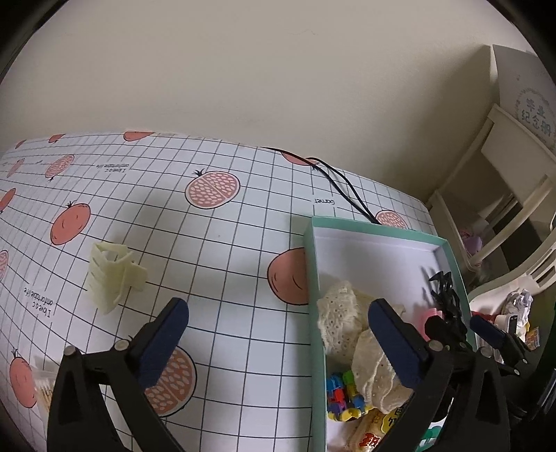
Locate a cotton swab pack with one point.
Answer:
[42,382]

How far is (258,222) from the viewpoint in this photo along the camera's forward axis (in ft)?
0.766

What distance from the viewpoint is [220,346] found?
0.503 feet

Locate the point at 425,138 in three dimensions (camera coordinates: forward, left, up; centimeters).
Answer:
(31.8, -29.8, 20.3)

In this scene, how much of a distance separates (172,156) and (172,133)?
0.073 metres

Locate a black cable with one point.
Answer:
[338,188]

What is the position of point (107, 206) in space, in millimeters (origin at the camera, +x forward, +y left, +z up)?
(197, 205, 40)

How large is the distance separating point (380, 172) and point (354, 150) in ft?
0.274

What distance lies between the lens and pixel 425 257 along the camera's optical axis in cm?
25.7

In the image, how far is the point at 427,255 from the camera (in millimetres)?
260

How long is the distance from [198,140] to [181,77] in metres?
0.145

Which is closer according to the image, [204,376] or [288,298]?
[204,376]

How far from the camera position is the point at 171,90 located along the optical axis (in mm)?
291

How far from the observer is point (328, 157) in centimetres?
39.5

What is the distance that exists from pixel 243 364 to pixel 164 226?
0.512 feet

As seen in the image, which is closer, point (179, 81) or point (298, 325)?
point (298, 325)

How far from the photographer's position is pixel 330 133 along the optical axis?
35.5 centimetres

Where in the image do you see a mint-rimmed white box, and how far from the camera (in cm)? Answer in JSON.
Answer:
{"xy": [379, 228], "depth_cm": 23.0}

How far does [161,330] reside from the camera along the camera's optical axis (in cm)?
7.5
